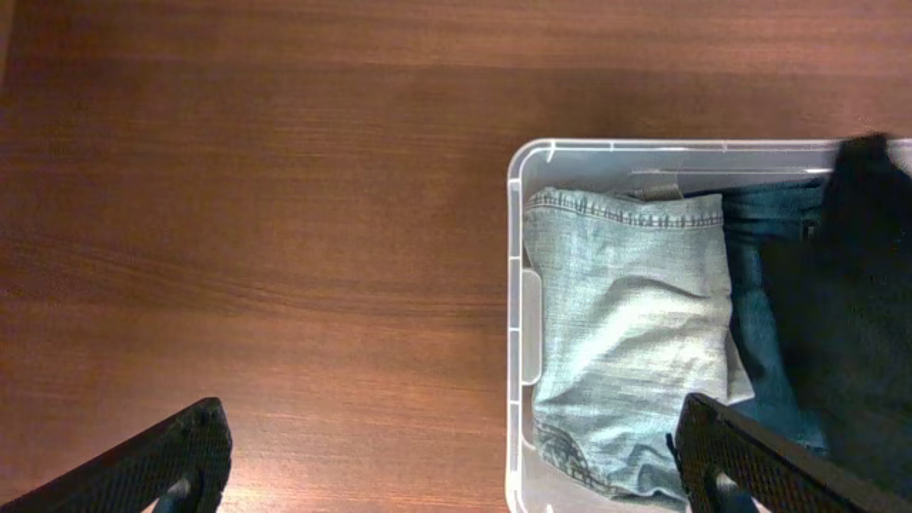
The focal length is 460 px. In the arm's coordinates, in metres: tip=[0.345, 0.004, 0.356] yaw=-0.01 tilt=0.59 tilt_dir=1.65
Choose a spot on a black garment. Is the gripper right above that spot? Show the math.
Black garment: at (857, 329)
Spot straight below the gripper: (479, 340)
Gap right in the picture ≈ 0.277 m
Gap up in the picture ≈ 0.017 m
Picture right, in the arm's axes = (cos(yaw), sin(yaw)) = (cos(-0.01), sin(-0.01)) = (1.000, -0.010)
Picture up, in the arm's axes = (-sin(yaw), cos(yaw)) = (0.010, 1.000)
Move = gap right · picture right + gap up · picture up = 0.277 · (1.000, -0.010) + 0.017 · (0.010, 1.000) = (0.277, 0.014) m
Goal = tip + move = (0.345, 0.004) + (0.277, 0.014) = (0.622, 0.018) m
Distance to move = √(0.277² + 0.014²) = 0.277 m
Lined up (within 0.02 m)? 0.277 ≥ 0.02, so no
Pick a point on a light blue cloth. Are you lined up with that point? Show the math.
Light blue cloth: at (624, 254)
Spot straight below the gripper: (479, 340)
Gap right in the picture ≈ 0.119 m
Gap up in the picture ≈ 0.075 m
Picture right, in the arm's axes = (cos(yaw), sin(yaw)) = (cos(-0.01), sin(-0.01)) = (1.000, -0.010)
Picture up, in the arm's axes = (-sin(yaw), cos(yaw)) = (0.010, 1.000)
Move = gap right · picture right + gap up · picture up = 0.119 · (1.000, -0.010) + 0.075 · (0.010, 1.000) = (0.120, 0.074) m
Goal = tip + move = (0.345, 0.004) + (0.120, 0.074) = (0.465, 0.078) m
Distance to move = √(0.120² + 0.074²) = 0.141 m
Lined up (within 0.02 m)? 0.141 ≥ 0.02, so no
